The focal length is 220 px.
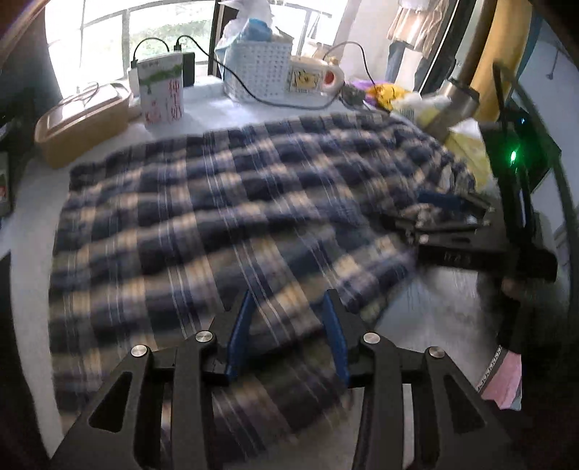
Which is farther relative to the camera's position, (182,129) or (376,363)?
(182,129)

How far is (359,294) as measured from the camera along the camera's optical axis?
5.10 inches

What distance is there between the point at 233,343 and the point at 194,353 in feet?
0.049

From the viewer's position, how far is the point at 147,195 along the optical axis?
16.1cm

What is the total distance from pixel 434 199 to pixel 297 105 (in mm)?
273

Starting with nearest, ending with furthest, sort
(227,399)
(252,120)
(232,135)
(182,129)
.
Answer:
(227,399)
(232,135)
(182,129)
(252,120)

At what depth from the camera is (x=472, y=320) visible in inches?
6.21

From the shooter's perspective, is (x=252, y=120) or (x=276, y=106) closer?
(x=252, y=120)

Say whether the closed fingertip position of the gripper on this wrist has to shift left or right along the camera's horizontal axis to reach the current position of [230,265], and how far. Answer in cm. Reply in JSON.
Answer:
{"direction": "left", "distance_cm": 3.5}

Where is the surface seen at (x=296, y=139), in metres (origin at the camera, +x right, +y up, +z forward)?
(0.009, 0.107, 0.222)

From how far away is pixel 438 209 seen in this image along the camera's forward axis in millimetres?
206

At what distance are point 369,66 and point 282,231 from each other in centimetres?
232.2

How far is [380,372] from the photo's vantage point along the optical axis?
0.186ft

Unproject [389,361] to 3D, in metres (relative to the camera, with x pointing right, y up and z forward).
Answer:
(0.034, -0.041, 0.061)

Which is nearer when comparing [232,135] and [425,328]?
[425,328]

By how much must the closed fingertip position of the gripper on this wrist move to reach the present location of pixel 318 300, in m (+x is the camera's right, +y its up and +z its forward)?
(0.018, -0.001, -0.003)

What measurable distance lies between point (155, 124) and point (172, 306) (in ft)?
0.903

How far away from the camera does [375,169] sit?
213 millimetres

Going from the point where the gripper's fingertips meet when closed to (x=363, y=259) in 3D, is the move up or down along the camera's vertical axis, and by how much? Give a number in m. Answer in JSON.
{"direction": "up", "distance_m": 0.021}

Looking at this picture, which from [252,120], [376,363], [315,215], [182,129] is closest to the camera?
[376,363]

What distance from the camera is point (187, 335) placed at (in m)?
0.108

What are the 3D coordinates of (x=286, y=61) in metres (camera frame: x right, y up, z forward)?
(-0.003, 0.293, 0.281)

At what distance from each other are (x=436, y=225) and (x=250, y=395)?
0.170 m

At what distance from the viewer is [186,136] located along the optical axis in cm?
21.1

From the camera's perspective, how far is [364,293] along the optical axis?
131mm

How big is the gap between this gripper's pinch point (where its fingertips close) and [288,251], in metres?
0.031

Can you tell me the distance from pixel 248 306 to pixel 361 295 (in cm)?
6.9
